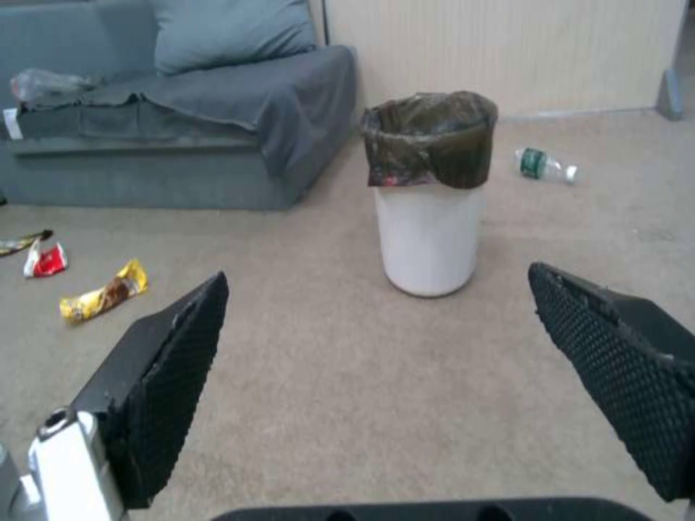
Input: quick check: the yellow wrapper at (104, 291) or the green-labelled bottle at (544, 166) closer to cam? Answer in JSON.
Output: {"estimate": "yellow wrapper"}
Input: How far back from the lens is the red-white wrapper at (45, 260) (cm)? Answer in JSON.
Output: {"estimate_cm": 103}
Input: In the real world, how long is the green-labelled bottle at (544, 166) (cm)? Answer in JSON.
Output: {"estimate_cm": 17}
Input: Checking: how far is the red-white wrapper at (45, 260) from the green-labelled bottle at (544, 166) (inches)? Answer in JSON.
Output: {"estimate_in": 58}
